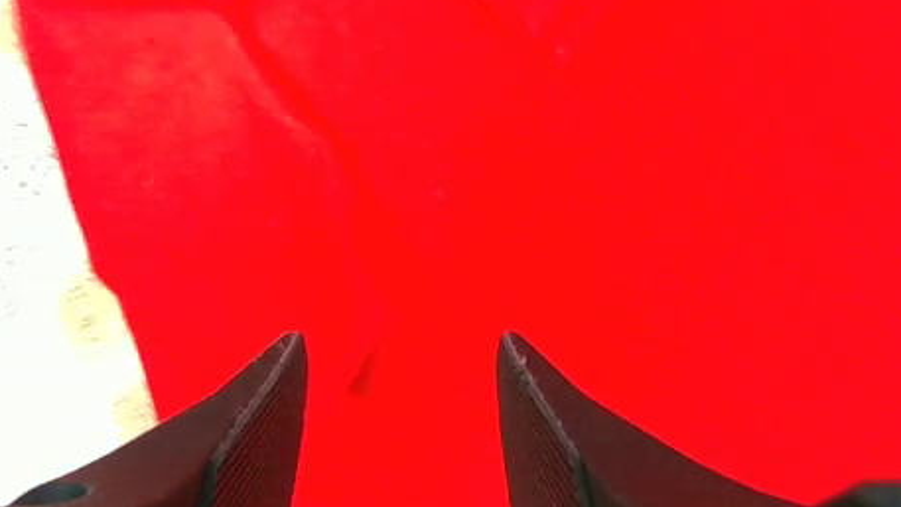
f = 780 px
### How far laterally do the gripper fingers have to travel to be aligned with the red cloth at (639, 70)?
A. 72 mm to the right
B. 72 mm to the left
A

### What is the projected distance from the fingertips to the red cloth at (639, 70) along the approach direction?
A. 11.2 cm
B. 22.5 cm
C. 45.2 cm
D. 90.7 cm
A

